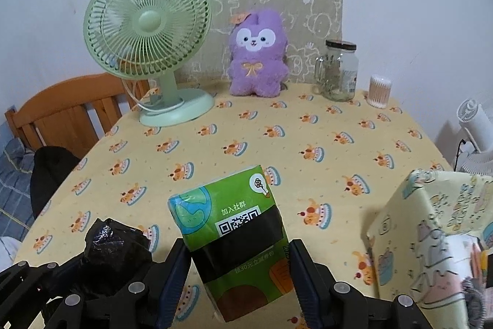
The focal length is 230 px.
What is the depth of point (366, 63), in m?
0.471
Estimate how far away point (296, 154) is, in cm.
31.5
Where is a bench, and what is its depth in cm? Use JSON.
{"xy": [313, 140], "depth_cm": 33.9}
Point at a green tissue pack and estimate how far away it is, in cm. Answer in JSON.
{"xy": [237, 239], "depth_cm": 10.7}
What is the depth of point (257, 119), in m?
0.402
